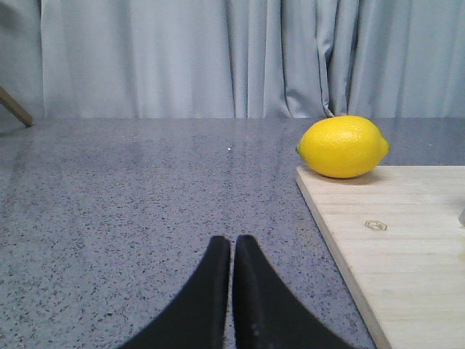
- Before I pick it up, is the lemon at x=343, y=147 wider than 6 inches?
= no
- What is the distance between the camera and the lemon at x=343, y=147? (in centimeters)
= 35.7
